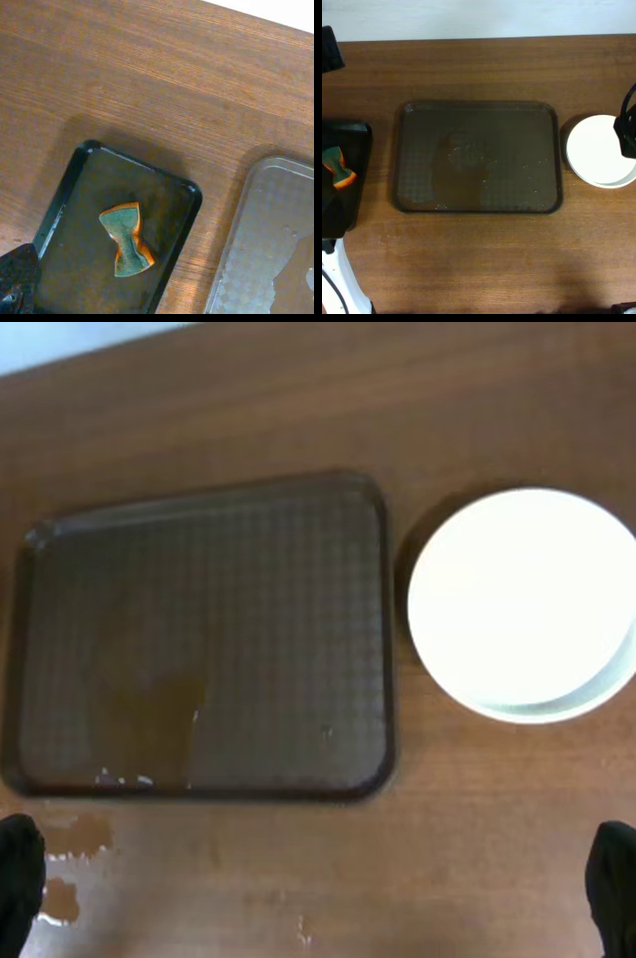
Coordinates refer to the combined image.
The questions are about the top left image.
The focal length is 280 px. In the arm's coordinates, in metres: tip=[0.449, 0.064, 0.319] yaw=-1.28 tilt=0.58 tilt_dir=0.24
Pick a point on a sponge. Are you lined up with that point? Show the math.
Sponge: at (126, 251)
Spot straight below the gripper: (174, 207)
Gap right in the image ≈ -0.065 m
Gap up in the image ≈ -0.059 m
Image right, in the arm's axes = (cos(yaw), sin(yaw)) = (cos(-1.28), sin(-1.28)) = (0.287, -0.958)
Image up, in the arm's axes = (-sin(yaw), cos(yaw)) = (0.958, 0.287)
Move = gap right · image right + gap up · image up = -0.065 · (0.287, -0.958) + (-0.059) · (0.958, 0.287) = (-0.075, 0.045) m
New position = tip + move = (0.449, 0.064) + (-0.075, 0.045) = (0.374, 0.109) m
Distance to move = √((-0.075)² + 0.045²) = 0.087 m
Lined up (within 0.02 m)? 0.087 ≥ 0.02, so no
